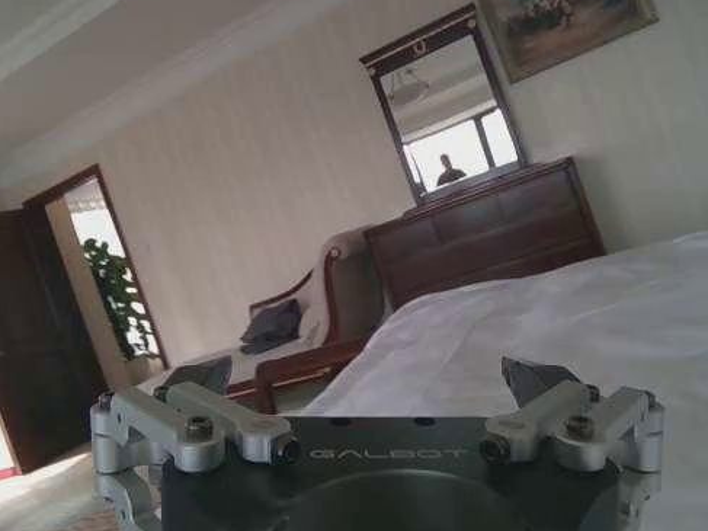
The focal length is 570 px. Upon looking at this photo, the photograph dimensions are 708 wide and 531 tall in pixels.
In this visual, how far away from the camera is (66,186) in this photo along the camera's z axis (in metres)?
4.475

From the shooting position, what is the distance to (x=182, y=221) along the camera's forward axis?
418.1 centimetres

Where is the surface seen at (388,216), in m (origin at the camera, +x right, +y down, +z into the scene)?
(0.220, -0.316, 3.625)

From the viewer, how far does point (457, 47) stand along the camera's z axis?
3.256 meters

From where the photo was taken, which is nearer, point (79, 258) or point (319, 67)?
point (319, 67)

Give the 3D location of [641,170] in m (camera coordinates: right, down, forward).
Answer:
(1.555, -0.513, 3.079)

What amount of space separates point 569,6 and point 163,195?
9.759 ft

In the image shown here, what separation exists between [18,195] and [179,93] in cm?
182.7

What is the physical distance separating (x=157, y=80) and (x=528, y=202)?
2.714 m

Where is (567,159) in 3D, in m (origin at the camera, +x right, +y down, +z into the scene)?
(1.039, -0.518, 2.769)

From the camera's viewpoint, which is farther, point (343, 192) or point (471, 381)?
point (343, 192)

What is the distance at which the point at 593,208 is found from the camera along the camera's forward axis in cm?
320.0

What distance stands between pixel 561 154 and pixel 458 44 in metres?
0.867

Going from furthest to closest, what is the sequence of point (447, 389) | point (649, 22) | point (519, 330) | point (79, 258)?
point (79, 258) > point (649, 22) > point (519, 330) > point (447, 389)

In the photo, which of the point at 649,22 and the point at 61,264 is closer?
the point at 649,22

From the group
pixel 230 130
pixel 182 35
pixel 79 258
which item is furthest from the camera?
pixel 79 258

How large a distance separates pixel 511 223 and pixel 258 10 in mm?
2116

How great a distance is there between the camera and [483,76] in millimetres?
3242

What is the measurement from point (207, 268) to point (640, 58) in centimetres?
306.5

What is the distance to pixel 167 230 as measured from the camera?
423.5 cm

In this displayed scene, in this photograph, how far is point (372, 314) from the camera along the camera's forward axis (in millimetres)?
3496

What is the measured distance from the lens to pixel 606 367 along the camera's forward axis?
0.708 meters

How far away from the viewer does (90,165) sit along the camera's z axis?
4375mm
